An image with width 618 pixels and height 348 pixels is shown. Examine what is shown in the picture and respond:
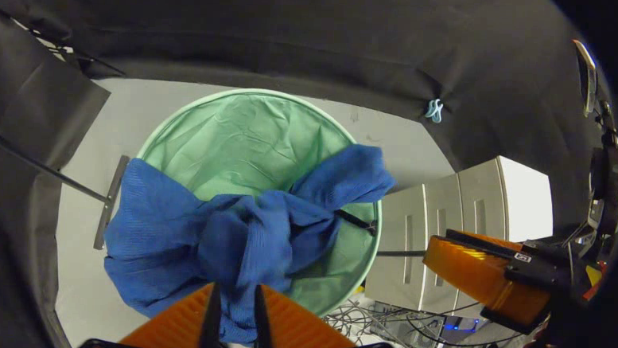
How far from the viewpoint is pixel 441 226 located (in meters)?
0.572

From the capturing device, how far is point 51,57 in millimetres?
363

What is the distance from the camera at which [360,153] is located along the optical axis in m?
0.398

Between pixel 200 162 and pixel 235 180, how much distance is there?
193mm

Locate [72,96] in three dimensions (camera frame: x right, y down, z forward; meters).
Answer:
(-0.723, -0.298, 0.510)

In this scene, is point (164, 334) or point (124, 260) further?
point (124, 260)

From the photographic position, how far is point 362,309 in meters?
0.770

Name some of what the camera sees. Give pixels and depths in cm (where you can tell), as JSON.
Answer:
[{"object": "round mint-green hamper", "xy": [245, 137], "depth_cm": 53.3}, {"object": "bunched blue garment", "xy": [213, 240]}]

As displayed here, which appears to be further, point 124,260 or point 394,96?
point 394,96

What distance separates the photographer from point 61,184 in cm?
53.7

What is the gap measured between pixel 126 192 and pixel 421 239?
2.210 feet

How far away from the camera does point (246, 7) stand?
1.780 feet

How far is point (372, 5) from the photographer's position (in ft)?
1.744

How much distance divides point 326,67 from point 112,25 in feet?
2.343

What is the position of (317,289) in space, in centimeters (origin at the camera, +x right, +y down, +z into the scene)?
(2.4, 21.0, 37.6)

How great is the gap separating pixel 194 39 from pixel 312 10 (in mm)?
368

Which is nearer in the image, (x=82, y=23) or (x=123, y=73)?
(x=82, y=23)

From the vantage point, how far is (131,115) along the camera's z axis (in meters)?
0.694
